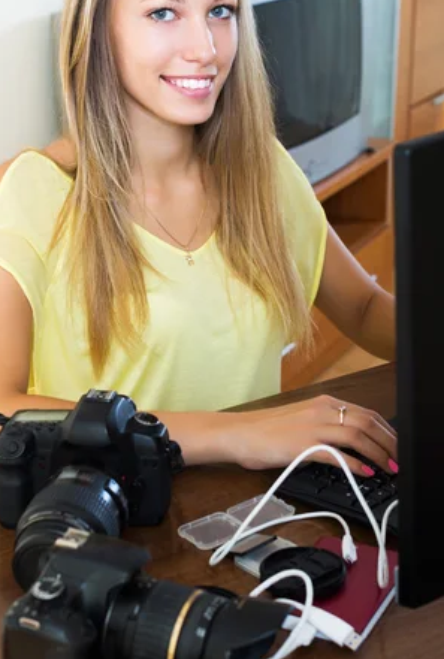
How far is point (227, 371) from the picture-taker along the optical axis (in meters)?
1.67

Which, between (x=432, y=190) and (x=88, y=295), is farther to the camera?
(x=88, y=295)

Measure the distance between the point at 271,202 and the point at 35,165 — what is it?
1.08 feet

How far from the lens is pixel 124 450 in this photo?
1.12 meters

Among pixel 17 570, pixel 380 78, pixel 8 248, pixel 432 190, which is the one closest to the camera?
pixel 432 190

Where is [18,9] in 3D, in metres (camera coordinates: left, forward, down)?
(0.45, 2.69, -0.71)

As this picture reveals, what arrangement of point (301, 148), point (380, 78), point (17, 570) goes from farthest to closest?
1. point (380, 78)
2. point (301, 148)
3. point (17, 570)

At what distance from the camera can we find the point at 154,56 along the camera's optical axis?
1.56 metres

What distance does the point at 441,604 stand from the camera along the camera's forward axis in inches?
41.5

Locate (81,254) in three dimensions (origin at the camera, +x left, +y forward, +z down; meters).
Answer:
(0.18, 1.53, -0.09)

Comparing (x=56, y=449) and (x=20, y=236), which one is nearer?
(x=56, y=449)

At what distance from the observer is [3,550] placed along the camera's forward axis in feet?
3.74

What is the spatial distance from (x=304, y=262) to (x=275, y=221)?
0.11 m

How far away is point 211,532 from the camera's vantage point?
116 centimetres

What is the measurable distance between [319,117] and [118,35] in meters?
1.82

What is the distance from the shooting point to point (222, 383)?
1.67m

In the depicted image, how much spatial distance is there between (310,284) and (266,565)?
29.8 inches

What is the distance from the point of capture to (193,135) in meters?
1.69

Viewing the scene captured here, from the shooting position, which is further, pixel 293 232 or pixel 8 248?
pixel 293 232

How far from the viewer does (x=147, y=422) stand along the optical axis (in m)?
1.14

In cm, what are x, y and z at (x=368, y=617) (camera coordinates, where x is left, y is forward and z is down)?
(-12, 102, 24)

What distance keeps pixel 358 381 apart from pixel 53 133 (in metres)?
1.54

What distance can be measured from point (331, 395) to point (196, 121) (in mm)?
402
